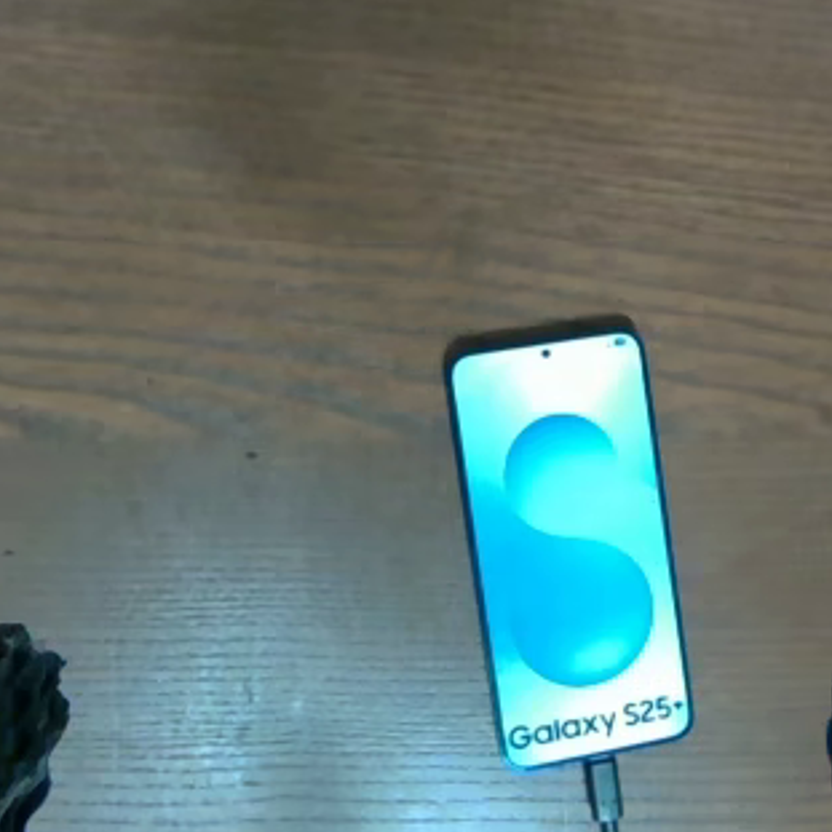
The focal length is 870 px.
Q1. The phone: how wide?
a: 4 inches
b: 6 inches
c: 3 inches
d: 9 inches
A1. c

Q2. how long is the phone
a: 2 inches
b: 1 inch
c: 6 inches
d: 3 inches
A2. c

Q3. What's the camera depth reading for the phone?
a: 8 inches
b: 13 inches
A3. b

